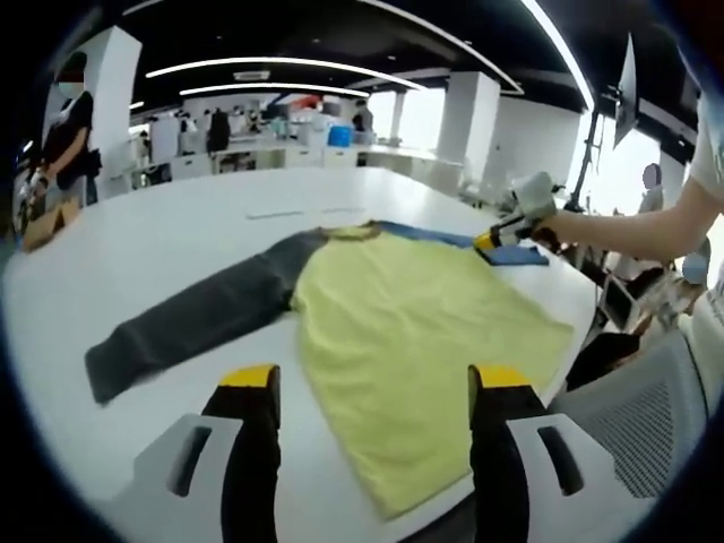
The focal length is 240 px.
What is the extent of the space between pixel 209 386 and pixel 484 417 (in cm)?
22.7

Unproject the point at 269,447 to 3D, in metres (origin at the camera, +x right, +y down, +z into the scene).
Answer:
(-0.038, 0.067, 0.065)

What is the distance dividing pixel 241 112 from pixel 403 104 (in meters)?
3.918

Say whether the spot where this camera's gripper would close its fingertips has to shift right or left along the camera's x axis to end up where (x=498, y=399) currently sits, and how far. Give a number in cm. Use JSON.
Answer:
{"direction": "right", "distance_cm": 5.1}

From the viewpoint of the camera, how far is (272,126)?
4.421 meters

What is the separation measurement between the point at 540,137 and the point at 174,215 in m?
4.954

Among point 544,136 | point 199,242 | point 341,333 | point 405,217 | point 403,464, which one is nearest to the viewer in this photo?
point 403,464

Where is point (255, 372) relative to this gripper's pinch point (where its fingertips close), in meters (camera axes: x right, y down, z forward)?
(-0.050, -0.003, -0.032)

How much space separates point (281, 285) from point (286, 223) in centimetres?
22.1

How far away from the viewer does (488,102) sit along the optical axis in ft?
10.310

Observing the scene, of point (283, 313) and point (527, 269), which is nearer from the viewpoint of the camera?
point (283, 313)

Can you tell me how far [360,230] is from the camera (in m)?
0.473

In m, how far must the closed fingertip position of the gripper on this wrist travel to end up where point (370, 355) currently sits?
0.116

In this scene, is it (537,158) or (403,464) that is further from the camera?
(537,158)

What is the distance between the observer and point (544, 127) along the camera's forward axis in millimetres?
2944

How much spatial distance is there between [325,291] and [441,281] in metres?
0.178

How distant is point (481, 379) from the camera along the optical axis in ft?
0.289

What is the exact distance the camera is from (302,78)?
4423 millimetres

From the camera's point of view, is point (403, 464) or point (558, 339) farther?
point (558, 339)

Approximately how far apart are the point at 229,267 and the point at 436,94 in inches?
216.34

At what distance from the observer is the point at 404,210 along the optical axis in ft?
2.077

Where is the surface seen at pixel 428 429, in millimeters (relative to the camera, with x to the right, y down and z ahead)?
(48, 137, 167)

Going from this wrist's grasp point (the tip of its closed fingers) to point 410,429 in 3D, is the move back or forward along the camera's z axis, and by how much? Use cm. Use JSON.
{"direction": "forward", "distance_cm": 4.2}

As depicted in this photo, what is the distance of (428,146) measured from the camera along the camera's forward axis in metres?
4.532

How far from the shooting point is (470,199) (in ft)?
10.932

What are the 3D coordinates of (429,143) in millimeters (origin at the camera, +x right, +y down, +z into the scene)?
(1204, -2629, 4487)

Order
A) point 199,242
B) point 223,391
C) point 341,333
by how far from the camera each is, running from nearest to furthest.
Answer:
point 223,391
point 341,333
point 199,242
